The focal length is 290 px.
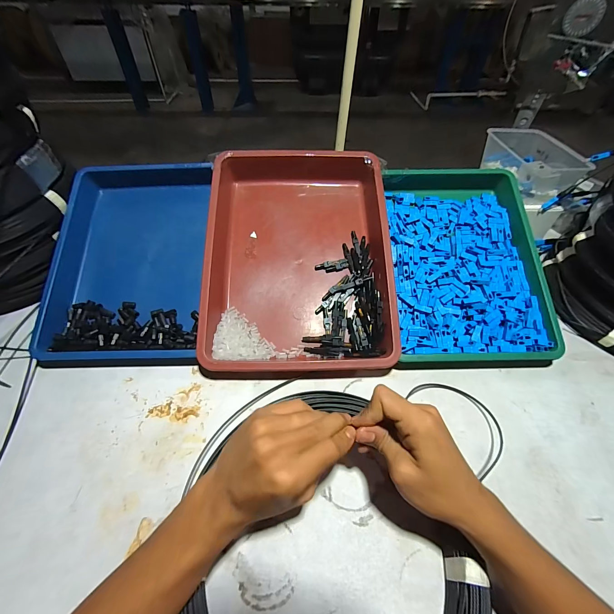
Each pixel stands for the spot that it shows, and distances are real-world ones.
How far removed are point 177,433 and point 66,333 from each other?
0.762 ft

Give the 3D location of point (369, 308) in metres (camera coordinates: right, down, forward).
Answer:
(0.094, 0.002, 0.436)

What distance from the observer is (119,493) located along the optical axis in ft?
1.02

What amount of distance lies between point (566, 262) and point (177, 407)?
2.070ft

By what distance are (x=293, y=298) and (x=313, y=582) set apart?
0.32 meters

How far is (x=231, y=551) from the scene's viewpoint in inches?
10.96

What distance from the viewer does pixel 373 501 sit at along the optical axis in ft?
1.01

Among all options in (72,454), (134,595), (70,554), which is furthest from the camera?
(72,454)

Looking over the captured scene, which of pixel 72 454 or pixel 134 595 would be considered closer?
pixel 134 595

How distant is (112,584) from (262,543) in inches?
4.91

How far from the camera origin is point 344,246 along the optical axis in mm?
475

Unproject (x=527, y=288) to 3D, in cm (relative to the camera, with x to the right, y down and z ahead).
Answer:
(33.3, -2.8, 44.0)

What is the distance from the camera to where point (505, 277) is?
44.7cm

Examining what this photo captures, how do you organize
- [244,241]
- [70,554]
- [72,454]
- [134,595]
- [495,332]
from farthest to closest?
[244,241], [495,332], [72,454], [70,554], [134,595]

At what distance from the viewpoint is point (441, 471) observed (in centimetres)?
22.9

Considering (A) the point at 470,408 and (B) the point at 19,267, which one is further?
(B) the point at 19,267

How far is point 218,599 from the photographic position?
25.6cm

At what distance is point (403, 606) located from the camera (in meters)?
0.26

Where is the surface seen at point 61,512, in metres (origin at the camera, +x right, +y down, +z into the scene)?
(-0.249, 0.209, 0.297)

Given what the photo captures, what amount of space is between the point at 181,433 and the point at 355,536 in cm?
22.0

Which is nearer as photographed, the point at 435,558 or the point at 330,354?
the point at 435,558

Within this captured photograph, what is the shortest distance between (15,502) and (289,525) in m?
0.28

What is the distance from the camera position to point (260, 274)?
18.25 inches
